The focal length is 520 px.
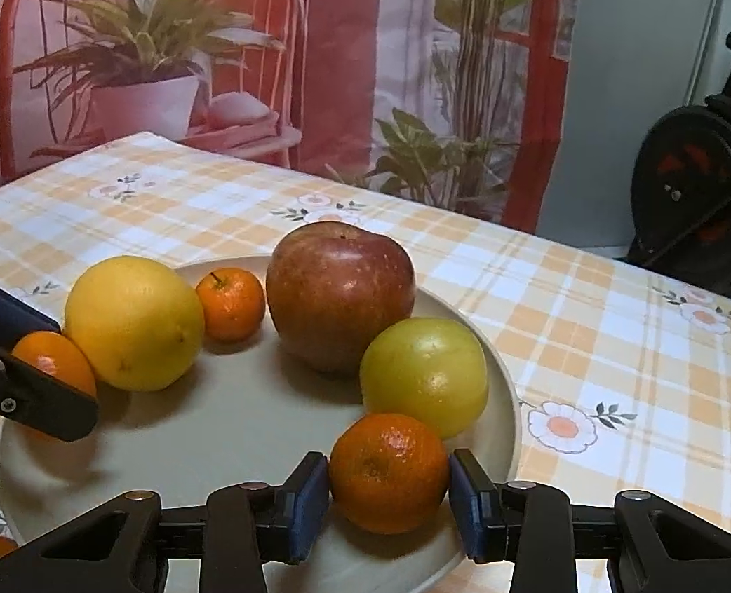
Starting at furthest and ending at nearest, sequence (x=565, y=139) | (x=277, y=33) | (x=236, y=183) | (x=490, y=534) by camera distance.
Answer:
1. (x=565, y=139)
2. (x=277, y=33)
3. (x=236, y=183)
4. (x=490, y=534)

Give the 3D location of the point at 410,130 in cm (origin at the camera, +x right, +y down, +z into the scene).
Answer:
(6.8, -26.3, 79.7)

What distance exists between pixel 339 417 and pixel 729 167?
44.59 inches

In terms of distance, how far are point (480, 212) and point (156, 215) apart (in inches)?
26.26

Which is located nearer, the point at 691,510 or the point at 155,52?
the point at 691,510

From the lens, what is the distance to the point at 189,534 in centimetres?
8.2

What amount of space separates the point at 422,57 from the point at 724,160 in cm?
73.0

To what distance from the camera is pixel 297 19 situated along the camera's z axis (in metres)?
0.634

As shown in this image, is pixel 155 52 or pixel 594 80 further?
pixel 594 80

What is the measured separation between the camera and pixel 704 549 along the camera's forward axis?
6.3 cm

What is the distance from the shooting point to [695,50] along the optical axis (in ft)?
3.846

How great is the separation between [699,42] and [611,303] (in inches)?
55.24

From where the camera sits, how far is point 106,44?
1.766ft

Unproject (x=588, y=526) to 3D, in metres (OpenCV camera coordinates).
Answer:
(0.040, 0.041, 0.081)

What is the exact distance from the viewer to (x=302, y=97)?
2.303ft

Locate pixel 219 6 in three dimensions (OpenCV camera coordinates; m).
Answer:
(-0.188, -0.373, 0.578)

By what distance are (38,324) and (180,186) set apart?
10.87 inches

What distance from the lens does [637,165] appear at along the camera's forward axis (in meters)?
1.255

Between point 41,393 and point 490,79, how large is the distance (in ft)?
2.710

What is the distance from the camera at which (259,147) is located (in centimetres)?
71.2

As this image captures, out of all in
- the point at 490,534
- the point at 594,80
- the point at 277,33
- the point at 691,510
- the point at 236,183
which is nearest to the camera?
the point at 490,534

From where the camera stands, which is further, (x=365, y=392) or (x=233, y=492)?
(x=365, y=392)

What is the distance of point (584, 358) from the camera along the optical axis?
24.8 cm
